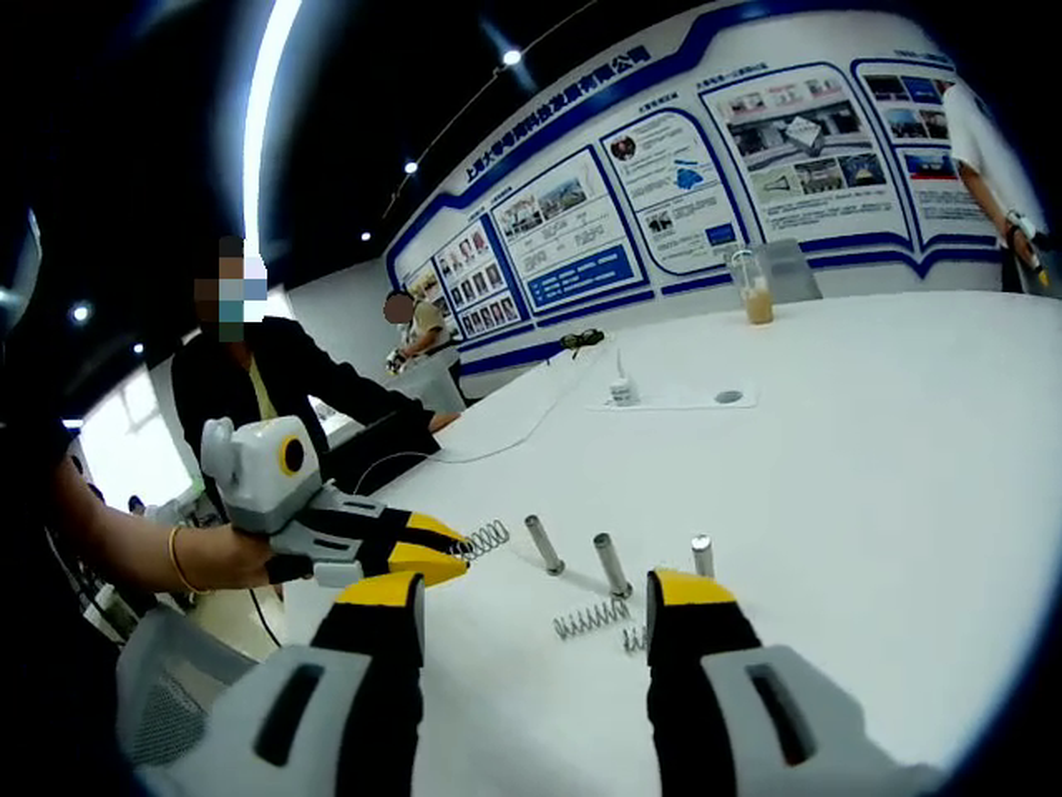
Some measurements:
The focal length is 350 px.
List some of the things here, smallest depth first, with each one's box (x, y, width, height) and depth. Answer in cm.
1. metal cylindrical pin: [692, 535, 23, 43], 17.0 cm
2. metal cylindrical pin: [592, 533, 40, 66], 22.0 cm
3. metal cylindrical pin: [524, 515, 42, 61], 27.2 cm
4. small white bottle: [609, 350, 30, 57], 53.4 cm
5. gray chair: [752, 239, 71, 65], 121.5 cm

